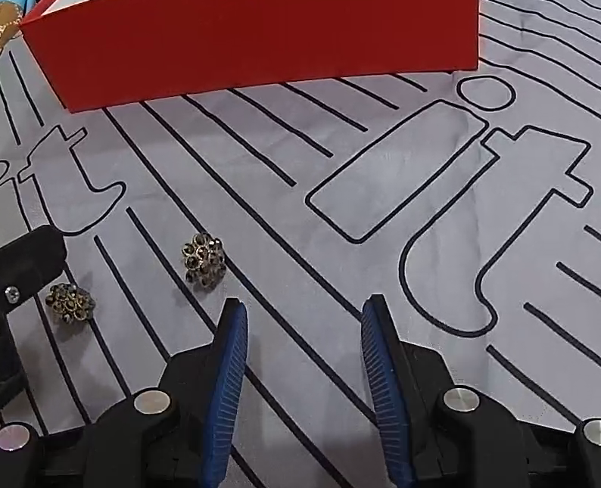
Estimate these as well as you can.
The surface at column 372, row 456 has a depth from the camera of 0.12 meters.
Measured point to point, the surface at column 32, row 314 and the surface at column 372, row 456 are 0.14 meters apart.
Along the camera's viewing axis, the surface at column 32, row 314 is 0.17 meters out.
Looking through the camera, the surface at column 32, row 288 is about 0.13 meters away.
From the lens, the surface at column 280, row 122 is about 0.20 meters away.
